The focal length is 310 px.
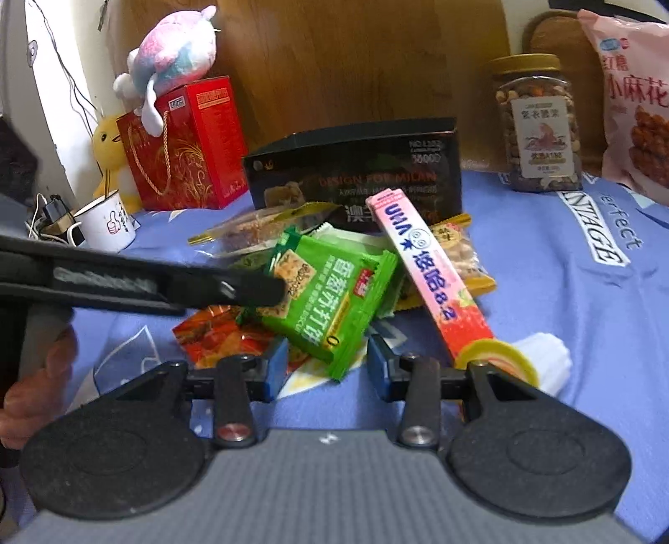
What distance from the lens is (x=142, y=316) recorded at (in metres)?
0.232

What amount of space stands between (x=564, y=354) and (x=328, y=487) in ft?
0.381

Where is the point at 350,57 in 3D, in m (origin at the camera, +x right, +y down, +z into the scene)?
(0.035, -0.290, 0.361)

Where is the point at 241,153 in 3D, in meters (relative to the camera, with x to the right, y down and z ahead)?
(-0.134, -0.184, 0.467)

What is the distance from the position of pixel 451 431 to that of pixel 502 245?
15.6cm

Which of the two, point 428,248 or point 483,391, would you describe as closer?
point 483,391

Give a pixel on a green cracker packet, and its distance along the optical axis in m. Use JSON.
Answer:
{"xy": [326, 293], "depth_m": 0.161}

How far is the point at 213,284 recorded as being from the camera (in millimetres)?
110

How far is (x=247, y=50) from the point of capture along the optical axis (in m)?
0.399

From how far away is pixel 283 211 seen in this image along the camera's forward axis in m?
0.265

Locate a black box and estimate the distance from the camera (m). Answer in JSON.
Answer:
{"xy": [356, 176], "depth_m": 0.251}

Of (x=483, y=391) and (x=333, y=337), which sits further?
(x=333, y=337)

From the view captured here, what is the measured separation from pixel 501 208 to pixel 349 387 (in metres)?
0.228

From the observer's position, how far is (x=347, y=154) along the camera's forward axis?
24.3 centimetres

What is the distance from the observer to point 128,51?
1.471 feet

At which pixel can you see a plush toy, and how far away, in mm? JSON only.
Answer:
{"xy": [176, 59], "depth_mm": 324}

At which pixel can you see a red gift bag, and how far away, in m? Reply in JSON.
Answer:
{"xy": [184, 147], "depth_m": 0.401}

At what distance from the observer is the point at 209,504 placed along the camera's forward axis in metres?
0.036

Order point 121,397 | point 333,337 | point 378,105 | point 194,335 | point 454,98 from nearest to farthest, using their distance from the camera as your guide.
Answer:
point 121,397
point 333,337
point 194,335
point 454,98
point 378,105

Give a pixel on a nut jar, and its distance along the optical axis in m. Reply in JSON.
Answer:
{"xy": [540, 126], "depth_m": 0.242}

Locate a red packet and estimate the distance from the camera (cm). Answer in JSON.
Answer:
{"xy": [209, 335], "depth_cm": 18.4}

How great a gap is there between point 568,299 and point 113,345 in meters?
0.316

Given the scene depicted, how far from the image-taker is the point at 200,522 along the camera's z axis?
0.106 ft
